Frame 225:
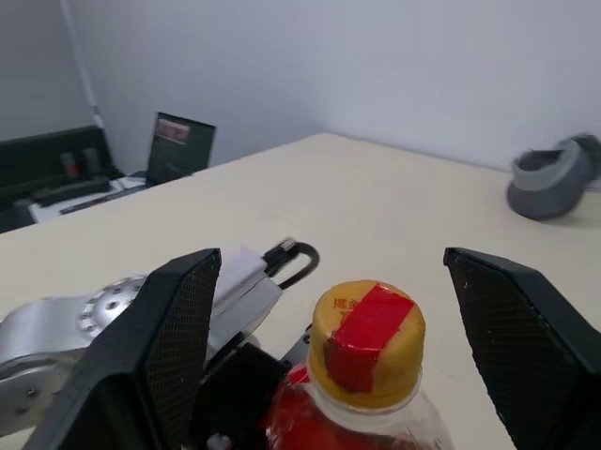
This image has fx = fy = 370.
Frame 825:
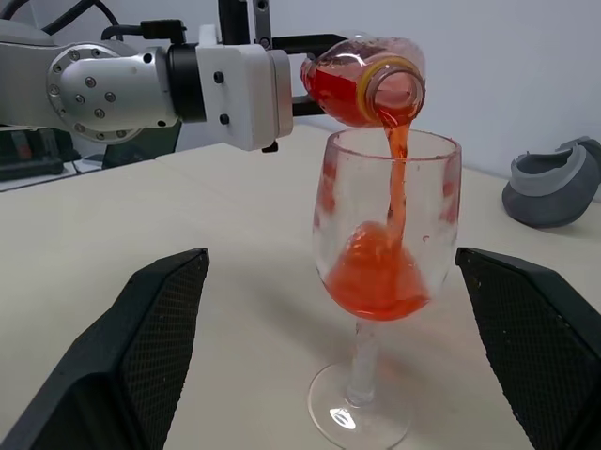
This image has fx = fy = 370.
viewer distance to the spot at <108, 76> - 20.4 centimetres
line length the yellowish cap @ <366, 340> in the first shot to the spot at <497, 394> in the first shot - 2.9 centimetres
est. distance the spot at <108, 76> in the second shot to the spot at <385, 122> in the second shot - 15.3 centimetres
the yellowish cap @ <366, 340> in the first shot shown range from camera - 8.6 centimetres
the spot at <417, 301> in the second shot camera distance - 17.3 centimetres
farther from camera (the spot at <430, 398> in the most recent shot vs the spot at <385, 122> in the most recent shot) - The spot at <430, 398> in the most recent shot
